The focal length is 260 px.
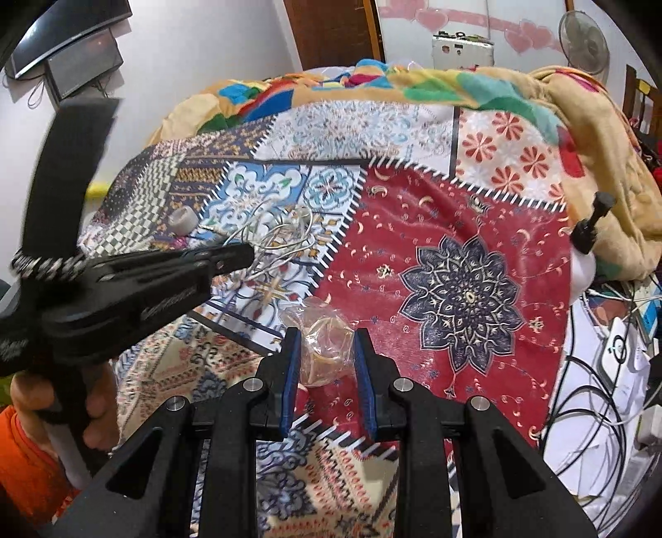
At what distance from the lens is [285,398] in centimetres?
7.3

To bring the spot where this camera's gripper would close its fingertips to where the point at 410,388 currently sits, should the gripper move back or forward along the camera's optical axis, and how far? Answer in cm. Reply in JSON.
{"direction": "back", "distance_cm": 5.9}

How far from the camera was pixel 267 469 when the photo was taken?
129 mm

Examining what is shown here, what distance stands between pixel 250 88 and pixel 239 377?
752 millimetres

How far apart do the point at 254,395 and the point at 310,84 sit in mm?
785

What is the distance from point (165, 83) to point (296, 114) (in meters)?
1.408

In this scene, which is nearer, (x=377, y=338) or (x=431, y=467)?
(x=431, y=467)

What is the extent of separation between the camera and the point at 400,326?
17.4 cm

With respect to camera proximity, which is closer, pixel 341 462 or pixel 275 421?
pixel 275 421

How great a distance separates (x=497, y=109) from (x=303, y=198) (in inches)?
10.40

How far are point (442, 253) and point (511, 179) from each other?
4.95 inches

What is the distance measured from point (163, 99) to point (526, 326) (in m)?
1.745

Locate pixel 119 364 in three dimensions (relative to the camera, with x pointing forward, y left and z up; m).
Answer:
(0.199, 0.223, -0.100)

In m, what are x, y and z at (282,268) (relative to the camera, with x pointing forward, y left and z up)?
(0.227, 0.036, 0.005)

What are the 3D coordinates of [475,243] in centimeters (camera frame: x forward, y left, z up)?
(19.8, -13.5, 2.7)

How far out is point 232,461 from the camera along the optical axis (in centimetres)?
4.4

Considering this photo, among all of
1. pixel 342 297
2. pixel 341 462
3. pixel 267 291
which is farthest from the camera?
pixel 267 291

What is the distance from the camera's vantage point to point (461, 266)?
191mm

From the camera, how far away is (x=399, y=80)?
1.016 ft

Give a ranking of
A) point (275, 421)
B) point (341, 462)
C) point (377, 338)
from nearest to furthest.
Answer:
point (275, 421) → point (341, 462) → point (377, 338)

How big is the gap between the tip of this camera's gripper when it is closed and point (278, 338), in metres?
0.069

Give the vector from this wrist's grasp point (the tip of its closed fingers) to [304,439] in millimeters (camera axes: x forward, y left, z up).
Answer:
(10, 13, -71)

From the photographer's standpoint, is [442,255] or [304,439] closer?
[304,439]

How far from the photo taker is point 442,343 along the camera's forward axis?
15.9 cm

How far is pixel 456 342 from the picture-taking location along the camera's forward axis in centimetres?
16.0

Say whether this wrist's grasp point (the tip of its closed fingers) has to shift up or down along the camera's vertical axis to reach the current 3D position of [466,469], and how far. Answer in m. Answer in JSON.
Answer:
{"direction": "down", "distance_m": 0.016}

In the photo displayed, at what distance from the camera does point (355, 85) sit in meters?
0.568
